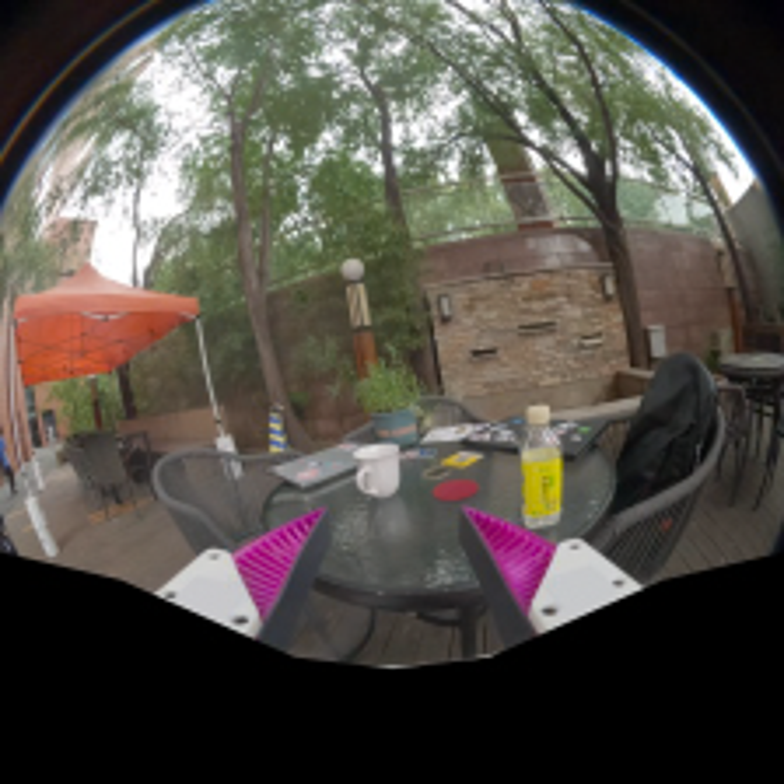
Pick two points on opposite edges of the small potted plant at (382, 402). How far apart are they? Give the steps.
True size: about 17.4 cm
Opposite edges: (357, 401), (413, 405)
Size in pixels = sqrt((413 - 357)^2 + (405 - 401)^2) = 56 px
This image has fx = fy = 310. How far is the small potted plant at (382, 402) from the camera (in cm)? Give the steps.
Distance from the camera = focal length * true size / size in pixels = 310 * 17.4 / 56 = 96.3 cm
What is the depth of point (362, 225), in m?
2.842
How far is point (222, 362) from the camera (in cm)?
335.7
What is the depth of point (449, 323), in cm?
338.5
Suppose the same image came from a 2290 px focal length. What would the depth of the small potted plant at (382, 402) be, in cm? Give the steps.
Distance from the camera = focal length * true size / size in pixels = 2290 * 17.4 / 56 = 711.5 cm
